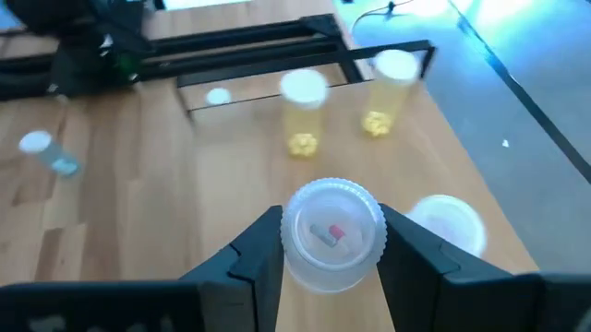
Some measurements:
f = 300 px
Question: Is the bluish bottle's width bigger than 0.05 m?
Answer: No.

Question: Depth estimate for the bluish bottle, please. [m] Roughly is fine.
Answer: Measured from the camera, the bluish bottle is 0.33 m away.

